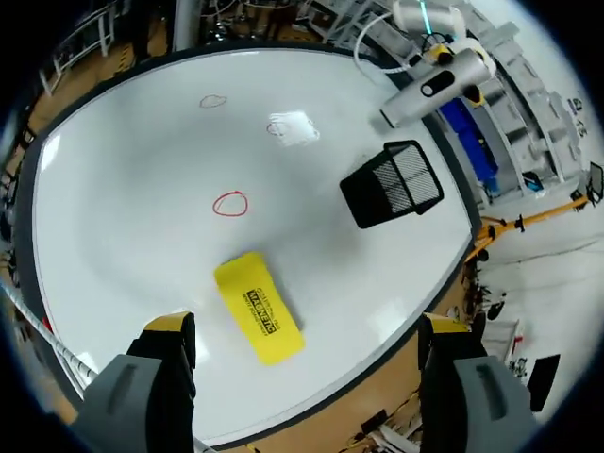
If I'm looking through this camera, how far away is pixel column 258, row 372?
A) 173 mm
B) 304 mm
A
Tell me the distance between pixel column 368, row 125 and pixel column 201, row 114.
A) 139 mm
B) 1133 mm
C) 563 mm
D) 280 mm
D
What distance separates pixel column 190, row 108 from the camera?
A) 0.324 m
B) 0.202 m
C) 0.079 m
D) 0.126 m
B
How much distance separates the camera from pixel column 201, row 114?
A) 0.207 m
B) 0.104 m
A
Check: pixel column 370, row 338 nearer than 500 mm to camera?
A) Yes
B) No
A
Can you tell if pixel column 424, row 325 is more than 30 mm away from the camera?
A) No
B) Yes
B
